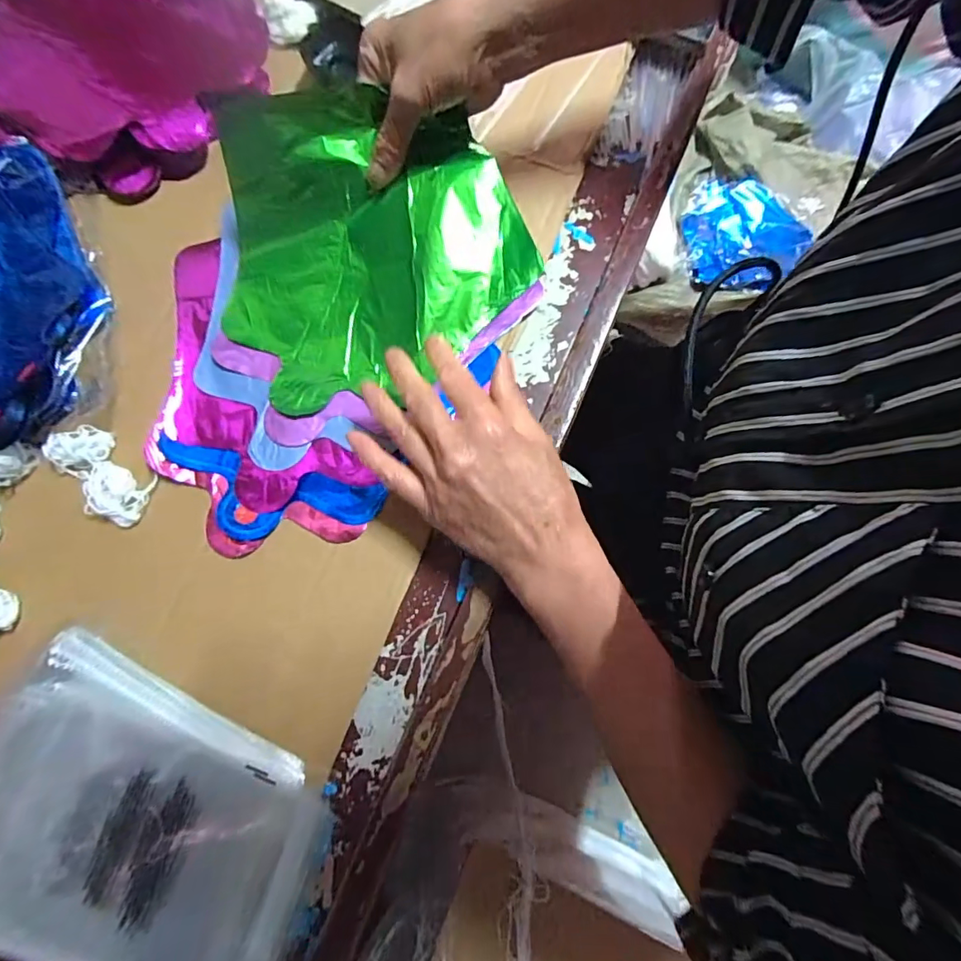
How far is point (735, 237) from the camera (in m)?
0.915
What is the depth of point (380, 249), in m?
0.354
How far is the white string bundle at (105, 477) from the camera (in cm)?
35.4
